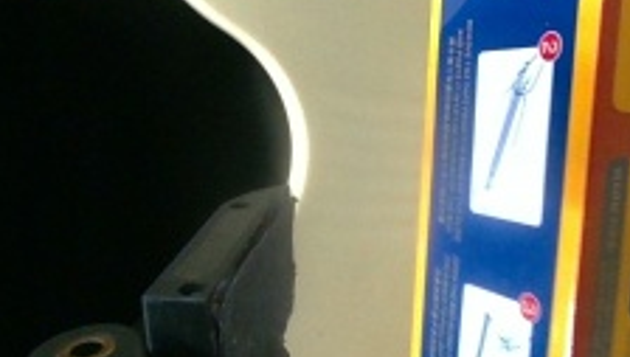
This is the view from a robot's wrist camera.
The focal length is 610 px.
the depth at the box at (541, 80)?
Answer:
Roughly 12.3 cm.
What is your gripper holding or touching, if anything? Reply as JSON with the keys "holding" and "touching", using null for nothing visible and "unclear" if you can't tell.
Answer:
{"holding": null, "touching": "unclear"}
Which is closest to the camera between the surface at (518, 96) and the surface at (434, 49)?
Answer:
Pretty sure it's the surface at (518, 96).
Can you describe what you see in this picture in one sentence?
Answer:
A dark, angular block stands in front of a beige surface, with a large black area on the left and printed blue packaging with yellow edges on the right, beside a reddish-brown strip.
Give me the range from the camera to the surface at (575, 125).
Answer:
Close to 11.5 cm.
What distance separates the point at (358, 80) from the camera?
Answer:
That's 20.1 cm.
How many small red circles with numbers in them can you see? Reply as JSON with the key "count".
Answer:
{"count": 2}
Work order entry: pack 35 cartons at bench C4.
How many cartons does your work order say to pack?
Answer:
The work order says to pack 35 cartons.
